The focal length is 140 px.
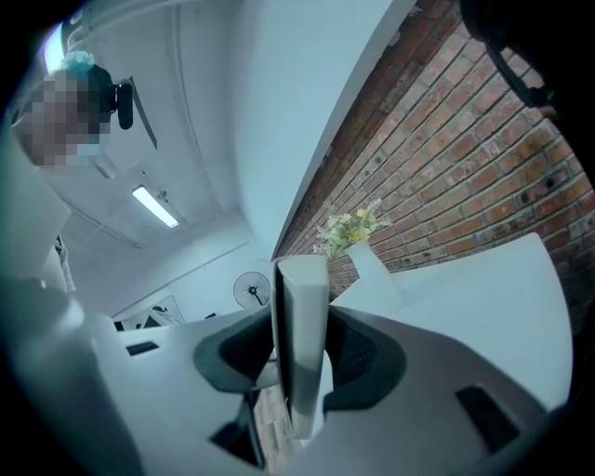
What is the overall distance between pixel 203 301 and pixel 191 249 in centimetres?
131.2

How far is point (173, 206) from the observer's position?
7.511 feet

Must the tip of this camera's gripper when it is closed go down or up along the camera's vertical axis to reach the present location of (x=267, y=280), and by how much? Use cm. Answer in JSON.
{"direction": "down", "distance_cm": 92.5}

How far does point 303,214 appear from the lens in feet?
4.20

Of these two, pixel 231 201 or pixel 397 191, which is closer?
pixel 397 191

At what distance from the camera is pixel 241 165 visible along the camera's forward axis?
1.75 m

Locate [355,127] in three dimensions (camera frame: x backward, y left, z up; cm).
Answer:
(-51.5, -25.6, 49.1)

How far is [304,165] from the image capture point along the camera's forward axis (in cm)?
73.7

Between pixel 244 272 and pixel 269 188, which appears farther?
pixel 244 272

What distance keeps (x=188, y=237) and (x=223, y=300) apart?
6.096ft

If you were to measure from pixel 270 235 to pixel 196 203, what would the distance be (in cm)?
204.3

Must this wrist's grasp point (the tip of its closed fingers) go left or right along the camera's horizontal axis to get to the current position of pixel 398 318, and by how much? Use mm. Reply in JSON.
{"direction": "right", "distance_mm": 272}

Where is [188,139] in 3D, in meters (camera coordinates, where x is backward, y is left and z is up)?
(-1.470, 1.602, 1.395)

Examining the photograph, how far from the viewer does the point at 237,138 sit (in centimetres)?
140.6

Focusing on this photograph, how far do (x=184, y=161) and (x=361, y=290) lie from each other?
2798mm

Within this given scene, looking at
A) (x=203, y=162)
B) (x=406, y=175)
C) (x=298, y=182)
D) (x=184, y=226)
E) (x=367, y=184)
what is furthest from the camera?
(x=184, y=226)

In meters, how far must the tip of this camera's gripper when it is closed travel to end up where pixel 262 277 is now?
3.11

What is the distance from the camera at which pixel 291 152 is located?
0.77 m

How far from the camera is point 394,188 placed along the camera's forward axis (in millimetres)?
514

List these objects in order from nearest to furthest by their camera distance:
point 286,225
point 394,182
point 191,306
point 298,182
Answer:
1. point 394,182
2. point 298,182
3. point 286,225
4. point 191,306

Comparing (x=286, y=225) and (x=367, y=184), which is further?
(x=286, y=225)

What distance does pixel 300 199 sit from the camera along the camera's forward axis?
1075 mm

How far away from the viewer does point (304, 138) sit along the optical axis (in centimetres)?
63.0

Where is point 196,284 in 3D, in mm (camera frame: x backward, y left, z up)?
(-2778, 2409, -1127)

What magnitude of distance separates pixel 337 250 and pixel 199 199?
3314 mm

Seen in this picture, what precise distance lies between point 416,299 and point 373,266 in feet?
0.54

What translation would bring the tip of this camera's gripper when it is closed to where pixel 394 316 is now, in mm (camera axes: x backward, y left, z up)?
(-206, -271, -169)
